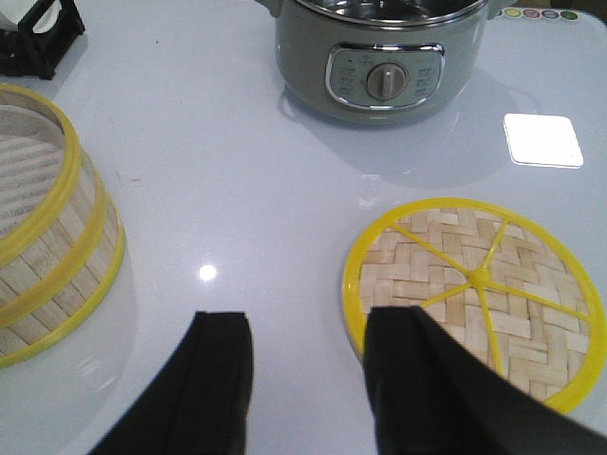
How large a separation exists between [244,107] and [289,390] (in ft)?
1.16

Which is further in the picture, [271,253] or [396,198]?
[396,198]

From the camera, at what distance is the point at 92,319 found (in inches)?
16.34

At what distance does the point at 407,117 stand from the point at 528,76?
0.710 ft

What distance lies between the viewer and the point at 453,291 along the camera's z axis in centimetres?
39.0

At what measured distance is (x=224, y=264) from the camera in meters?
0.45

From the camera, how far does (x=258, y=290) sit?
43.2cm

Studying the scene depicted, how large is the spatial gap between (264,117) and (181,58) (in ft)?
0.56

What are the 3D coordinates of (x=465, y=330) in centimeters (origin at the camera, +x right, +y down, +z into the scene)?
(13.1, 9.0, 37.3)

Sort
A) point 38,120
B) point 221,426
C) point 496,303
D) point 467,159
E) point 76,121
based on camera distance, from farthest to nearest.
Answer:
point 76,121, point 467,159, point 38,120, point 496,303, point 221,426

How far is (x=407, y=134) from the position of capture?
0.56 meters

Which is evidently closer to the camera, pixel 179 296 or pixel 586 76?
pixel 179 296

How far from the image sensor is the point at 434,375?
0.287 feet

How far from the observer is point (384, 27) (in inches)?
17.56

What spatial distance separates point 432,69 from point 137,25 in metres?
0.45

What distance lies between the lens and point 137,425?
74 mm

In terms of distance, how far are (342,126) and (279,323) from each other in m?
0.27

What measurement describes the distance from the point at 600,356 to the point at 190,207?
393 millimetres

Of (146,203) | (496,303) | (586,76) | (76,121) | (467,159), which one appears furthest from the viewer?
(586,76)

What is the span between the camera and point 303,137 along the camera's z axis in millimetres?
554

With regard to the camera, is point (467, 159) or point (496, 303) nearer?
point (496, 303)

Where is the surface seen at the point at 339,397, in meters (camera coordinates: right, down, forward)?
(0.031, 0.144, 0.374)

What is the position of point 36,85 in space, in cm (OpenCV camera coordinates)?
(-34.3, -17.0, 61.2)
